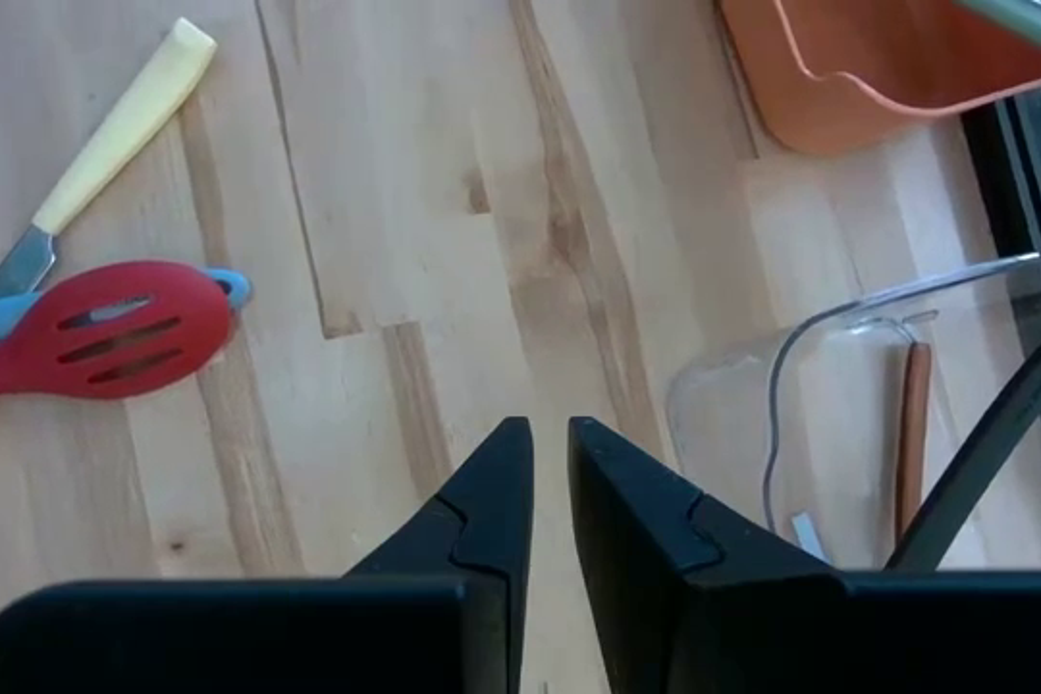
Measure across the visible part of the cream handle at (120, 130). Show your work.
Actual span ≈ 1.9 cm
Endpoints: (104, 118), (141, 146)
Apparent span = √((141 − 104)² + (146 − 118)²) = 46 px
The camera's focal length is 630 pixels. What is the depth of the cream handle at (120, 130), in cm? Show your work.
Distance from the camera = focal length × actual span ÷ apparent span = 630 × 1.9 ÷ 46 = 26.0 cm
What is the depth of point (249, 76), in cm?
29.0
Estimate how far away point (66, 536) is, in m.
0.261
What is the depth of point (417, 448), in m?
0.286
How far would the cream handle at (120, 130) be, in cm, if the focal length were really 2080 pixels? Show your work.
Distance from the camera = focal length × actual span ÷ apparent span = 2080 × 1.9 ÷ 46 = 85.9 cm
